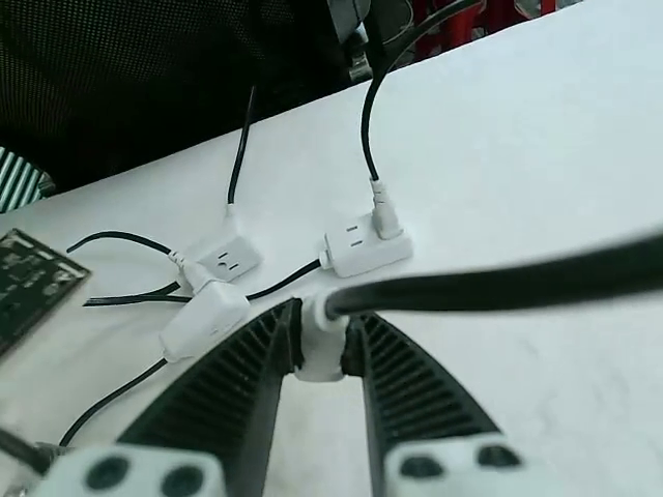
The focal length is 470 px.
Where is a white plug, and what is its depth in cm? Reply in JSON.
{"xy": [318, 362], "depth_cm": 12.9}
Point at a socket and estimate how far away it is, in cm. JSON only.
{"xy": [358, 252], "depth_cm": 27.4}
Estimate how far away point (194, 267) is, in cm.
29.6
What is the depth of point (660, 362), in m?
0.21
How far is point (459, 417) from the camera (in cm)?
8.8
